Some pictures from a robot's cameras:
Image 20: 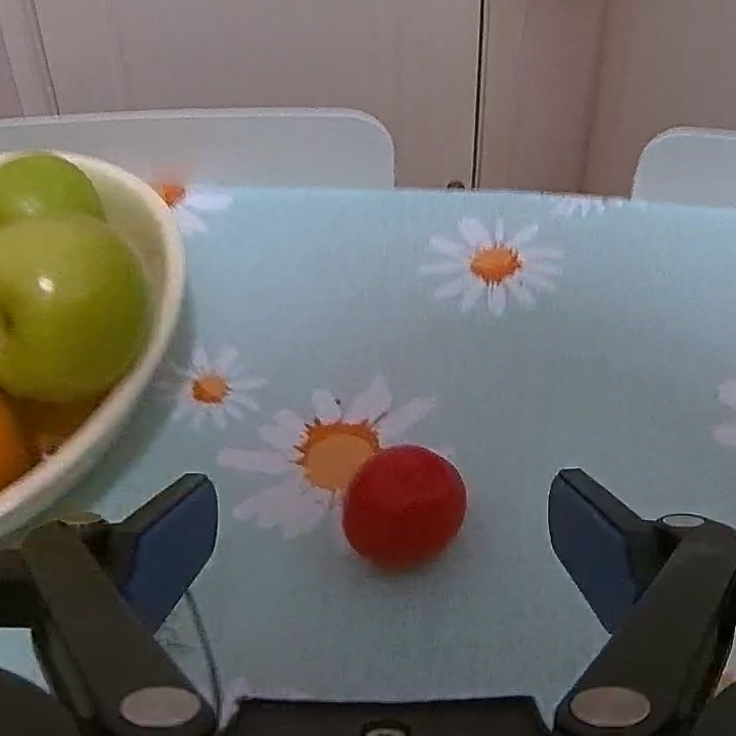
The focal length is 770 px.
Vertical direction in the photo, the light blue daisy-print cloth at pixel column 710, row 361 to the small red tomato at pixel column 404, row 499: down.
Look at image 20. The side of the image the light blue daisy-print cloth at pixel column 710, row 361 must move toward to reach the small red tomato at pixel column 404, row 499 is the left.
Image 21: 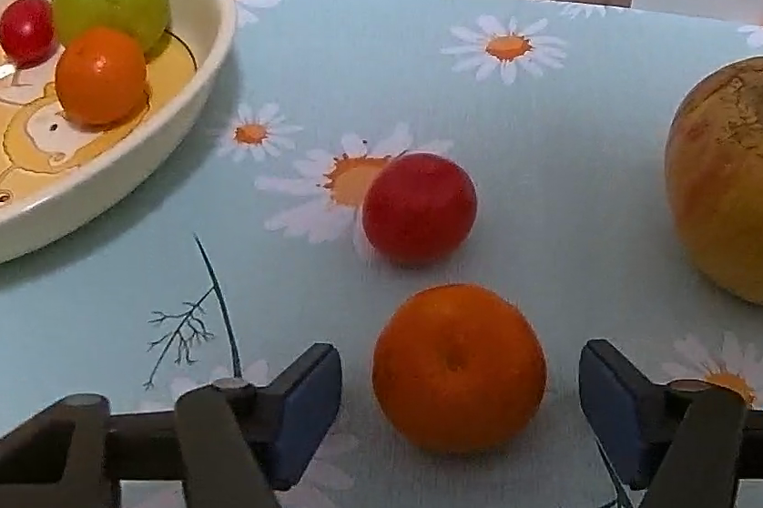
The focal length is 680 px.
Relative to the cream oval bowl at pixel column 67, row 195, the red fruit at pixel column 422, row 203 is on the right in the image.
